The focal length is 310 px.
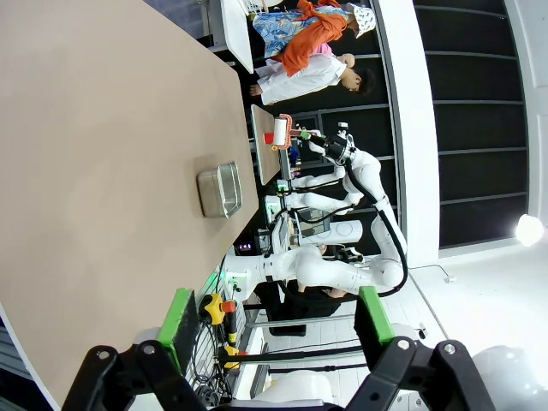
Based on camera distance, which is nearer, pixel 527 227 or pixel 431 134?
pixel 527 227

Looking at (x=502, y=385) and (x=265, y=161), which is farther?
(x=265, y=161)

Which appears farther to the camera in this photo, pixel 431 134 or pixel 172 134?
pixel 431 134

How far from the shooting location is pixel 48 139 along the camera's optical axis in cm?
26.2

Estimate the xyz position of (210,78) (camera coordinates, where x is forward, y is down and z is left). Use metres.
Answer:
(0.850, -0.389, 0.186)

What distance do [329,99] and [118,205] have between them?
15.187 ft

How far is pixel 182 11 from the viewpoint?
2.62 m

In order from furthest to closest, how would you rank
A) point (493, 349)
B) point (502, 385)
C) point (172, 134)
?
point (172, 134), point (493, 349), point (502, 385)

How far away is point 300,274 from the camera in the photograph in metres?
1.15

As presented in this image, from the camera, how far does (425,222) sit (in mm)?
4681

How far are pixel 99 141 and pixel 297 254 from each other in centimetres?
95.8

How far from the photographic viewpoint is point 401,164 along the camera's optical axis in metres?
4.59

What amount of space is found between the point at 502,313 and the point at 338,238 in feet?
8.59

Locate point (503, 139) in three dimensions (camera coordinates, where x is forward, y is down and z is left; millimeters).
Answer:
(4265, -1218, -3980)

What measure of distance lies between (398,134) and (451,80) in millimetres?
1329

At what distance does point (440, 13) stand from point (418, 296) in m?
4.46

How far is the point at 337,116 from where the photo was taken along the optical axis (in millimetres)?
4628

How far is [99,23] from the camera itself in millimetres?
340

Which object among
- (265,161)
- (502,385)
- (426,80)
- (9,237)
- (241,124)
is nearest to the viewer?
(9,237)

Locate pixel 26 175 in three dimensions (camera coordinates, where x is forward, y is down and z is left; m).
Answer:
(0.232, -0.033, 0.237)

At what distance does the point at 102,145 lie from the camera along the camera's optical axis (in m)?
0.36

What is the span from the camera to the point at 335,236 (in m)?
4.37

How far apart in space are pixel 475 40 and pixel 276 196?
4555mm
